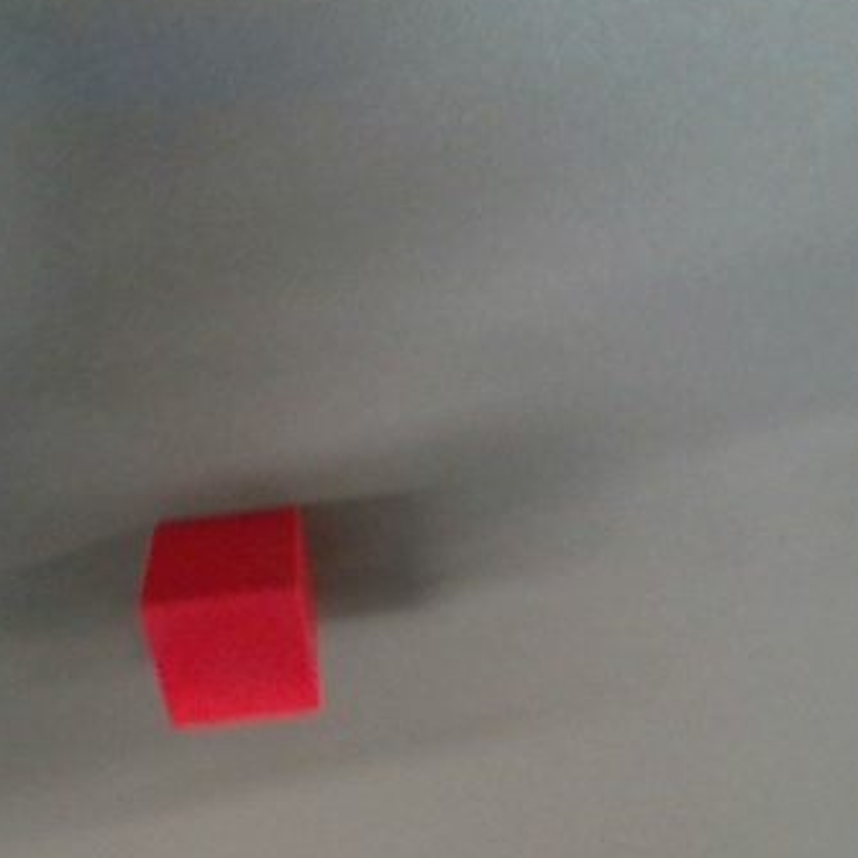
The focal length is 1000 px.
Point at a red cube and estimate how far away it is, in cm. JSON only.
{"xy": [229, 618], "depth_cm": 20.9}
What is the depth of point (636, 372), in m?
0.220
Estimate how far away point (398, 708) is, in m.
0.270
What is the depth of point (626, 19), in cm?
18.2
